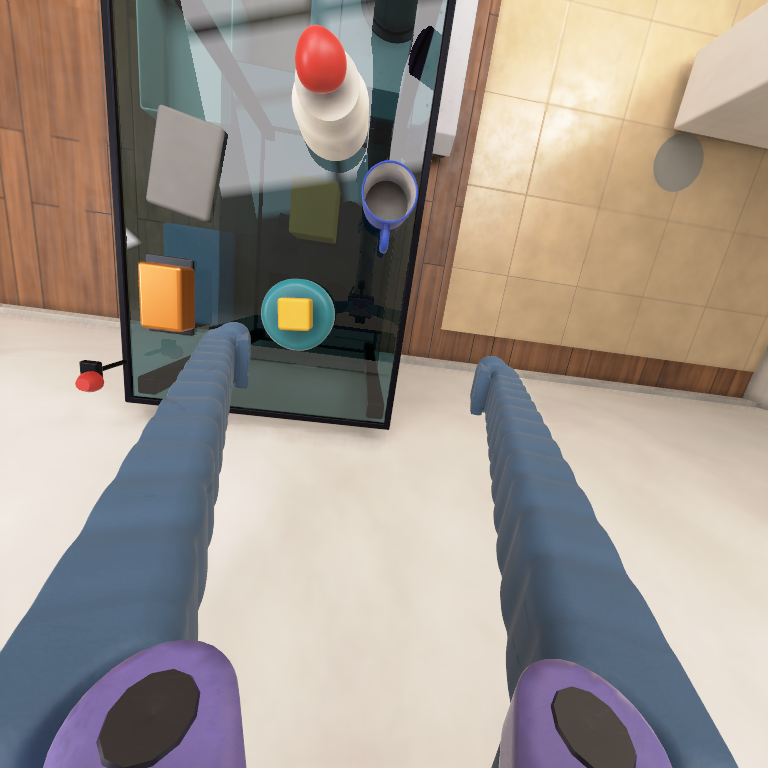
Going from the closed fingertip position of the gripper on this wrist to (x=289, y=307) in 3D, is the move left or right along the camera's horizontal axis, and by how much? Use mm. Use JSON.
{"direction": "left", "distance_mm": 116}

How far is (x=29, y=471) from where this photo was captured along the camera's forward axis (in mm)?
428

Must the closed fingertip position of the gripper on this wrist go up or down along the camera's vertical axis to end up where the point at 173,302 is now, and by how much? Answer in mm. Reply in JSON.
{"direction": "up", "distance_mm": 103}

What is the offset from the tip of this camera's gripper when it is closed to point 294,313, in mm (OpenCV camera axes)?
(-110, -84, 184)

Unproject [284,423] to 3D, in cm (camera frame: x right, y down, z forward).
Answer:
(-19.4, 7.7, 67.3)

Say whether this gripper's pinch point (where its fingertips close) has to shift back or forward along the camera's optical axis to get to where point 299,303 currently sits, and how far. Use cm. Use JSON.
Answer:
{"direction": "forward", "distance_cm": 18.0}

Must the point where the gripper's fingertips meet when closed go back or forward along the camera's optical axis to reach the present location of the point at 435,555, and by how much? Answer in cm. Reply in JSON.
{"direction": "forward", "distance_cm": 8.5}

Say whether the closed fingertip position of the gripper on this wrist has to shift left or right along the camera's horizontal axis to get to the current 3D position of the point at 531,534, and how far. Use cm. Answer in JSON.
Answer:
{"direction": "right", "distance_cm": 5.4}

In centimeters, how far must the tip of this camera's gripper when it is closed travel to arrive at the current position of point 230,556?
23.8

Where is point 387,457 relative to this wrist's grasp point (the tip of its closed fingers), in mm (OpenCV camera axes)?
(23, 143, 295)

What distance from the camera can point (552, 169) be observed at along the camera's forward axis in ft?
4.294

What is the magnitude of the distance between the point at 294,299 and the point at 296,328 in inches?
1.58

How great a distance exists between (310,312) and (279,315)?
43 mm

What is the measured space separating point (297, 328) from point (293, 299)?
0.132 ft

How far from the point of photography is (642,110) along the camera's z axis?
50.14 inches

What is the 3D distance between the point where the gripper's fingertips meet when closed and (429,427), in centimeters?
48.6

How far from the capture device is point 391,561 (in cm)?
36.9

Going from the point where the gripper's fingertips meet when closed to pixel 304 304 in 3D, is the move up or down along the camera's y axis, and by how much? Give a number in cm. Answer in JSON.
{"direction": "up", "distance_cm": 9.6}

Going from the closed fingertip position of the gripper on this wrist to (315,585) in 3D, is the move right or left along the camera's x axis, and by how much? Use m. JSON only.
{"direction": "left", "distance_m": 0.048}

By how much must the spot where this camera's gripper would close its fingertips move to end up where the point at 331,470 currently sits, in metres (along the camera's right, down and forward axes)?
(-0.064, 0.149, 0.228)
